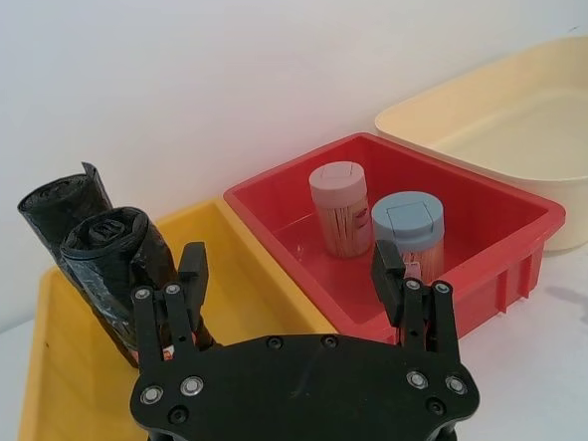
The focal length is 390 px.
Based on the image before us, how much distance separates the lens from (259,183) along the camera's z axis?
1.308 ft

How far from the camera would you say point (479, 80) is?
19.66 inches

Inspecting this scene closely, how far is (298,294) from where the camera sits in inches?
9.76

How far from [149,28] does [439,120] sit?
346 mm

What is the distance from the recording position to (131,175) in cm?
39.3

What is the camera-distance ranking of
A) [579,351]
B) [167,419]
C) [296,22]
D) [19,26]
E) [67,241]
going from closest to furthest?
1. [167,419]
2. [67,241]
3. [579,351]
4. [19,26]
5. [296,22]

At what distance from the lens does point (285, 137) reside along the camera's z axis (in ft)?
1.487

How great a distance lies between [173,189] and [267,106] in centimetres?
13.6

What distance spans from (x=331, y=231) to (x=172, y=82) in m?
0.210

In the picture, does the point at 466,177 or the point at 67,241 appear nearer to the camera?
the point at 67,241

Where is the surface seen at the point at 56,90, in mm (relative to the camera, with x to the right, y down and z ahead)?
(-207, -113, 333)

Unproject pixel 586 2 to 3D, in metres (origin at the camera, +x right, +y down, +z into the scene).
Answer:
(0.439, -0.327, 0.581)

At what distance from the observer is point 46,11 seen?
307mm

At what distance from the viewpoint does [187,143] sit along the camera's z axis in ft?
1.327

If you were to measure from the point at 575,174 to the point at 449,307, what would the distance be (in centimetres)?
34.7

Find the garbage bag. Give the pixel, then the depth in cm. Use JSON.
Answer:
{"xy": [109, 266], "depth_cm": 17.1}

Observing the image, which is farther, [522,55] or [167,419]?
[522,55]

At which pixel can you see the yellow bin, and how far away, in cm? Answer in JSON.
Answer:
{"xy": [39, 396], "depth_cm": 23.1}

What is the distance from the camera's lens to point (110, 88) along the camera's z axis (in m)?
0.352
